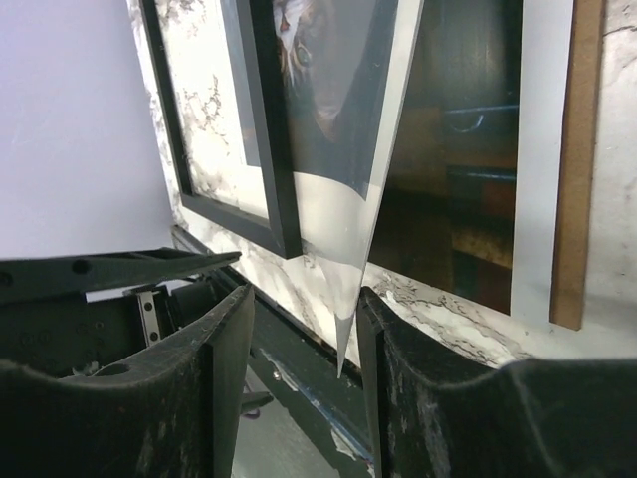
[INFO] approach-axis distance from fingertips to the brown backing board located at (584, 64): 1.4 inches
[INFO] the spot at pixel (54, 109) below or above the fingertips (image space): Above
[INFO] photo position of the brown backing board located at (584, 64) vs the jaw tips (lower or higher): Higher
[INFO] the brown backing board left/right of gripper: Right
